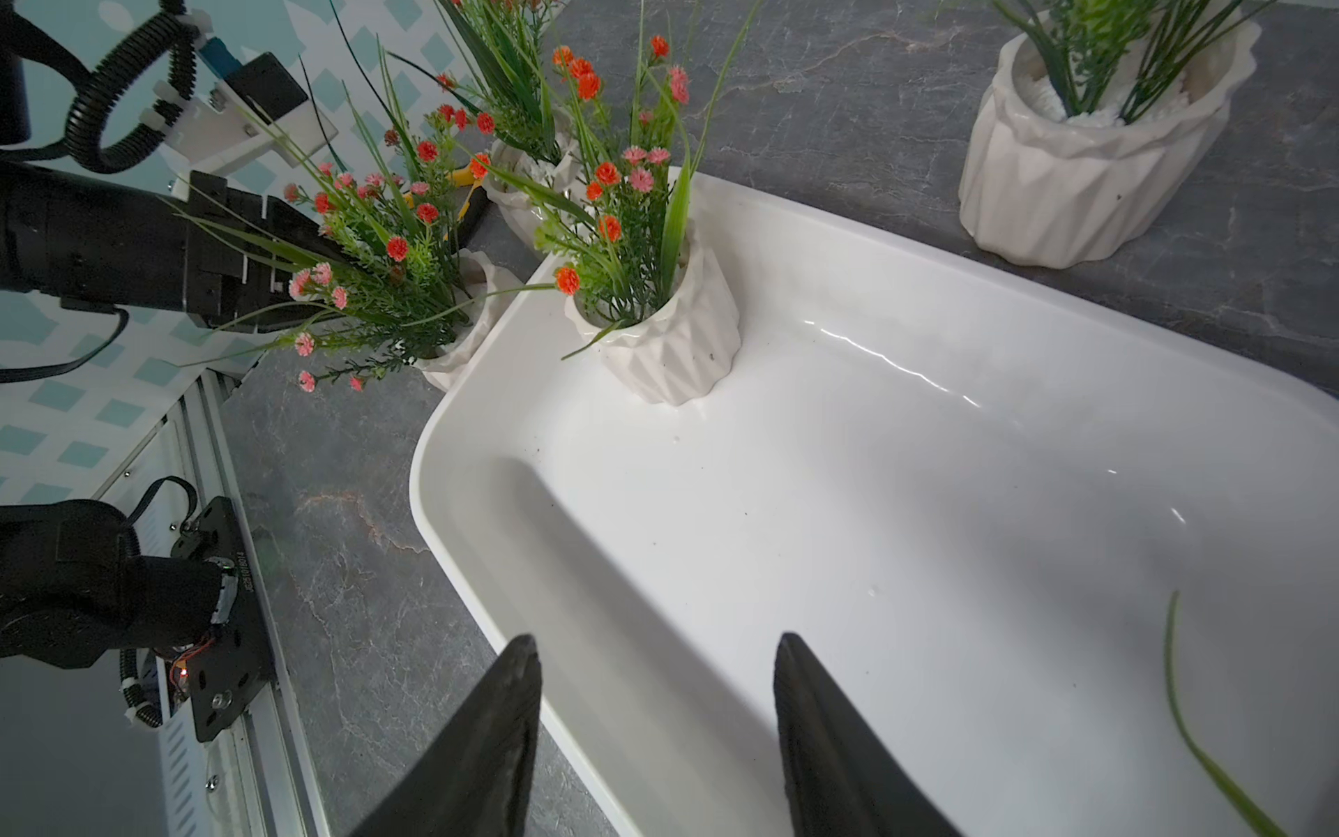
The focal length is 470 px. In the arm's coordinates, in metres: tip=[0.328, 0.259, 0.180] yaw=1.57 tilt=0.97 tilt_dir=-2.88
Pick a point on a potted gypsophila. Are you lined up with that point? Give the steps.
Potted gypsophila: at (1118, 79)
Going straight down, the gripper lands at: (778, 662)
Error right in the picture ≈ 0.177 m
Error up in the picture ≈ 0.209 m
Picture right, in the arm's axes = (cos(yaw), sin(yaw)) = (cos(1.57), sin(1.57)) = (0.001, 1.000)
Picture up, in the arm's axes = (-sin(yaw), cos(yaw)) = (-1.000, 0.001)
Move = error right × picture right + error up × picture up = 0.177 × (0.001, 1.000) + 0.209 × (-1.000, 0.001) = (-0.209, 0.177) m
Goal = tip + move = (0.328, 0.259) + (-0.209, 0.177) = (0.119, 0.436) m
Distance to move = √((-0.209)² + 0.177²) = 0.274 m
Lined up (within 0.02 m)? 0.274 ≥ 0.02, so no
